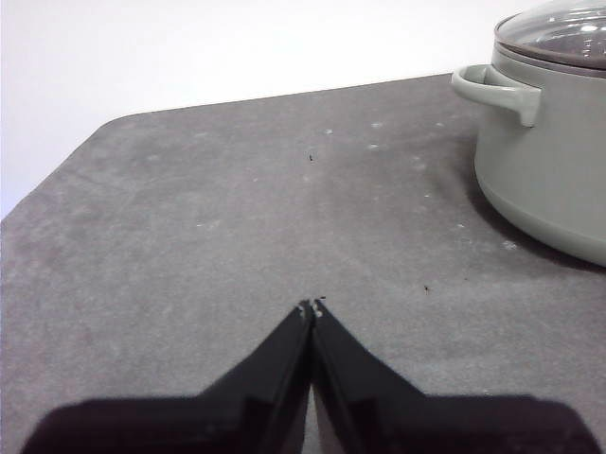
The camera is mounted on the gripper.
[request] is the surface at column 534, row 41 closer than 20 cm to the camera
[reply] No.
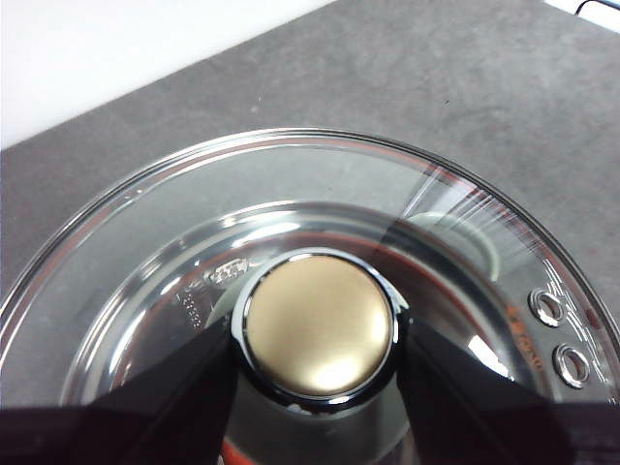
[request] is the surface at column 30, row 415 closer than 10 cm to the camera
[reply] Yes.
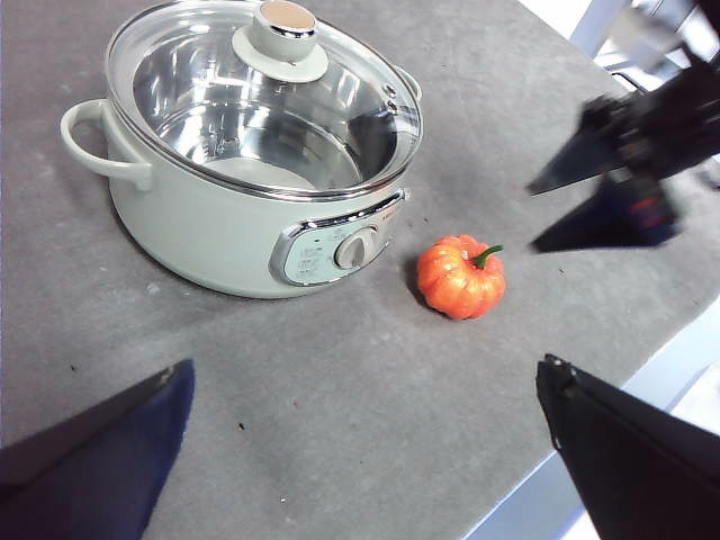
[request] is the surface at column 9, row 423 closer than 10 cm to the camera
[reply] No.
